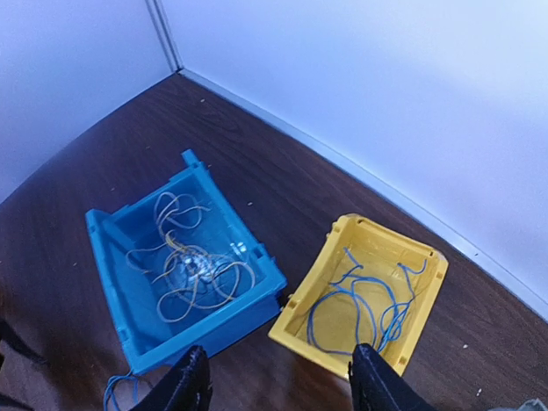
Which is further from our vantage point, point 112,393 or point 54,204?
point 54,204

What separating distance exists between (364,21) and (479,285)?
346 mm

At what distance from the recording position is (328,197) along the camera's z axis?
0.41 m

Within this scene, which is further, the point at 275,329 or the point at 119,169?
the point at 119,169

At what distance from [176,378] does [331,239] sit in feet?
0.78

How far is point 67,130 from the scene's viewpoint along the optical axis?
0.64m

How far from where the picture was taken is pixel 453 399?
23.6cm

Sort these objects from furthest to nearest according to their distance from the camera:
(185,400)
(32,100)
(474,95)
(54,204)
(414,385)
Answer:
(32,100) > (54,204) > (414,385) > (474,95) > (185,400)

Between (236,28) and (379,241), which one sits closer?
(379,241)

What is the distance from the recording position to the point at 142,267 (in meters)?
0.37

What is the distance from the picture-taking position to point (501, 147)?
9.55 inches

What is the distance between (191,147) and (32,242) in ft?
1.21

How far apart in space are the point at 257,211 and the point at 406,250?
20.6 cm

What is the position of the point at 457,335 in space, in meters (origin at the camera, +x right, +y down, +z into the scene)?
(0.211, 0.152, 0.277)

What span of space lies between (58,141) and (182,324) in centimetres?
63.3

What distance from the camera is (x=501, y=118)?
22.4cm

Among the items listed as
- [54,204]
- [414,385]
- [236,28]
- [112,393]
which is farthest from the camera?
[54,204]

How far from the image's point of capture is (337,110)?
41.6 centimetres

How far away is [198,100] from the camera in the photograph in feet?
1.99

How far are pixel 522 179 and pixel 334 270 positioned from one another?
24.0cm

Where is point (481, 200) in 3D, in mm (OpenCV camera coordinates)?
(252, -5, 301)

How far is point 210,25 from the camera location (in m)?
0.51

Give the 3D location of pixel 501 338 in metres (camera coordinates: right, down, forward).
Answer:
(0.272, 0.161, 0.261)
